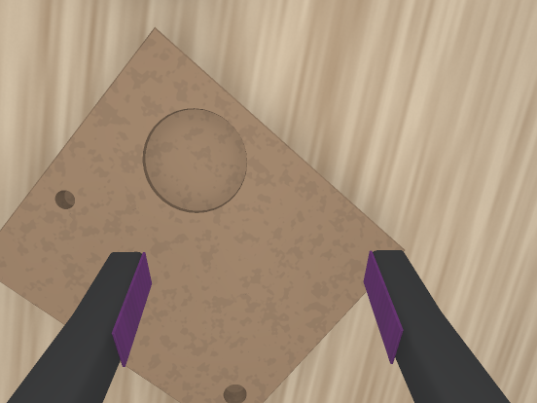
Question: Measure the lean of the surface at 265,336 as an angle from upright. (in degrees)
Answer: 90

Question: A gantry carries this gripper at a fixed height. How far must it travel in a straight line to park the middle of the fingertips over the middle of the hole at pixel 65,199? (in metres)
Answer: 0.067

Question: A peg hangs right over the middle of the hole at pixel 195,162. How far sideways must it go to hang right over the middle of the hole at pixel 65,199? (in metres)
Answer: 0.046

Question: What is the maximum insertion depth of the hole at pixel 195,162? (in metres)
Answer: 0.004

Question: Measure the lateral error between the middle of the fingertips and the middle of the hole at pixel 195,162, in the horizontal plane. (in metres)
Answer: 0.036

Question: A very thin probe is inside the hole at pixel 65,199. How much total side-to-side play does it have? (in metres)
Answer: 0.007

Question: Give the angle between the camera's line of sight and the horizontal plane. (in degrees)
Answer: 80

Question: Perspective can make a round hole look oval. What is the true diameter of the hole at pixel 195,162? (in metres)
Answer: 0.036

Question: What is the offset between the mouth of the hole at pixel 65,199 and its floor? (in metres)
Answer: 0.007

